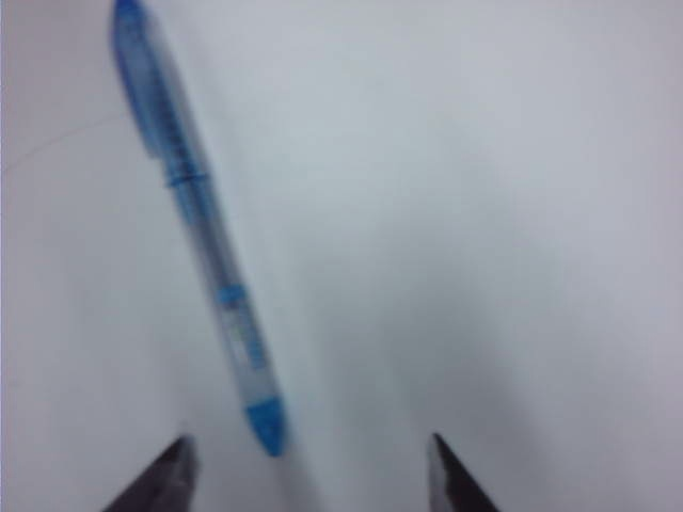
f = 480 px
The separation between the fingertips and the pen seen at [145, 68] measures 134 mm.
